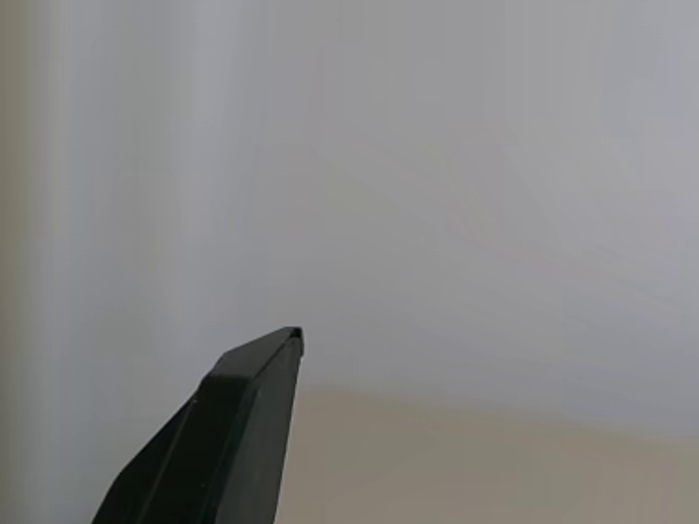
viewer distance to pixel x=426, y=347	943 mm
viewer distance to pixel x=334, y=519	626 mm
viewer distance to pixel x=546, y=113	852 mm
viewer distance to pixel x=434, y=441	848 mm
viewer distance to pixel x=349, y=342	961 mm
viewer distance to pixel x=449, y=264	915 mm
